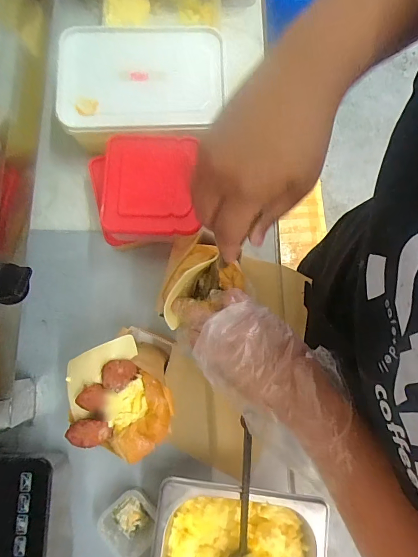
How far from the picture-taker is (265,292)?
46.7 cm

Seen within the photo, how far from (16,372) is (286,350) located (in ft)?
1.146

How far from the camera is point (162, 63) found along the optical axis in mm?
446

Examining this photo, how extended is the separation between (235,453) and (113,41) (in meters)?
0.537

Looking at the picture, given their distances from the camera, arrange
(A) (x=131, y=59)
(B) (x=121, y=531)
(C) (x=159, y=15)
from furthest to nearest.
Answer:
(C) (x=159, y=15) → (A) (x=131, y=59) → (B) (x=121, y=531)

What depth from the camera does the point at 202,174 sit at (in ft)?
0.717

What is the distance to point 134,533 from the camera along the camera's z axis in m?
0.385

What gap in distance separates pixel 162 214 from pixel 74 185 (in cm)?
17.5

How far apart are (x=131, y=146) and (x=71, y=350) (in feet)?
0.866

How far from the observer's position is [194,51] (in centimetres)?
44.3

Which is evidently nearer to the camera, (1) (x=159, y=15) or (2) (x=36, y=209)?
(2) (x=36, y=209)

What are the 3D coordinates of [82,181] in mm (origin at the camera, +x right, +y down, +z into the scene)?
(-178, -137, 485)

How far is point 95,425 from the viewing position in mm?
320

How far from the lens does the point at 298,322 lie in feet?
1.532

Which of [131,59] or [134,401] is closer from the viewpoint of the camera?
[134,401]

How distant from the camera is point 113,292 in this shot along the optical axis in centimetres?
45.1

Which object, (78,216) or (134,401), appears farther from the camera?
(78,216)

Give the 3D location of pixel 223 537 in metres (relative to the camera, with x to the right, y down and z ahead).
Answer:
(0.015, 0.282, 0.373)

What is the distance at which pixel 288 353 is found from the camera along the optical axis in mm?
294

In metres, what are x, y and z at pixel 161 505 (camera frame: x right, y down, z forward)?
(-0.048, 0.230, 0.349)

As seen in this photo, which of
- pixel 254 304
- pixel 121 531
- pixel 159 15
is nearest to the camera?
pixel 254 304

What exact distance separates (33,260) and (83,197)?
10.9 cm

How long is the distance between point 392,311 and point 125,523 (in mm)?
380
